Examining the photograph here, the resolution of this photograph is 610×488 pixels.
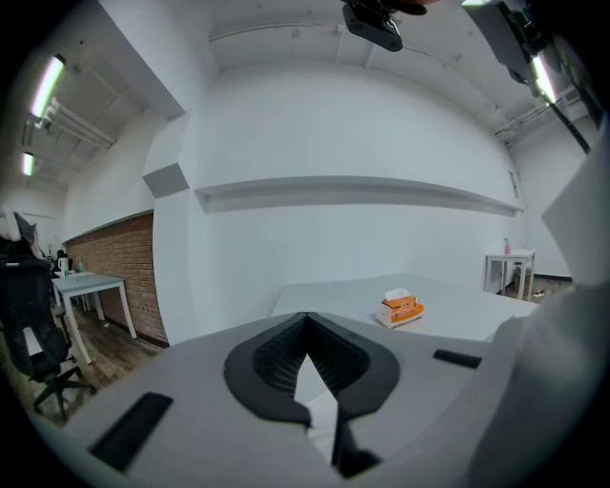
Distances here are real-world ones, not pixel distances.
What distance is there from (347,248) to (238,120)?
1.38 metres

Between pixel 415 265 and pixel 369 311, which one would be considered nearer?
pixel 369 311

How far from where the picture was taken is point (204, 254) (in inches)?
39.69

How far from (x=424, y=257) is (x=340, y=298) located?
1.00 metres

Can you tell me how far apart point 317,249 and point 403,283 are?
2.105 ft

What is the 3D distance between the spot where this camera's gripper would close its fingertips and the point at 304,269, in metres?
0.96

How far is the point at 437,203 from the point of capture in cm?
113.7

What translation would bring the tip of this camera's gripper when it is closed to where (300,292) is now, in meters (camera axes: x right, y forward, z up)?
(-0.043, 0.772, -0.258)

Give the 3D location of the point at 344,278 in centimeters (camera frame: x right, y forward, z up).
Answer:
(29.5, 107.0, -27.6)

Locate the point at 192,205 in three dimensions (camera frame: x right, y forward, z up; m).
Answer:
(-0.842, 0.882, 0.279)

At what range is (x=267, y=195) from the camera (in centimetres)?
106.8

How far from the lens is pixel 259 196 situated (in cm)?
106.5

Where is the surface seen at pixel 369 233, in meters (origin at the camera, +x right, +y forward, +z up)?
(0.501, 1.089, 0.073)

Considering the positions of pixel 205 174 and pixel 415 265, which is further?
pixel 415 265

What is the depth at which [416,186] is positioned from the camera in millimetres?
1050

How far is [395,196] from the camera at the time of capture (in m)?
1.11

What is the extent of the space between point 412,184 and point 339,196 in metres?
0.66

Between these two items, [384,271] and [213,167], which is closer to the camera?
[213,167]

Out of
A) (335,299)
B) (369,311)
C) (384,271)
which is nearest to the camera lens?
(369,311)

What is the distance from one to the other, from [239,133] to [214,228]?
78.1cm

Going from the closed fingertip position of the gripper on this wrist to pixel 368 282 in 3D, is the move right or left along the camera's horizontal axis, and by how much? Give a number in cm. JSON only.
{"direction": "right", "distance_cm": 42.8}

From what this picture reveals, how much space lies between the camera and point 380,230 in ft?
3.59

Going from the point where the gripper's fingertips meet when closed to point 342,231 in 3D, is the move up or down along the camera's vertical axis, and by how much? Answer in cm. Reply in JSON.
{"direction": "up", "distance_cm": 14.5}

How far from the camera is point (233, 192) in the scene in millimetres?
1050

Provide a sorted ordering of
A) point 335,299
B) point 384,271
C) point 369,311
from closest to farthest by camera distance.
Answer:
point 369,311 → point 335,299 → point 384,271

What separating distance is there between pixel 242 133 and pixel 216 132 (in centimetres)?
24.9

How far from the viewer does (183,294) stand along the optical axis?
0.82 metres
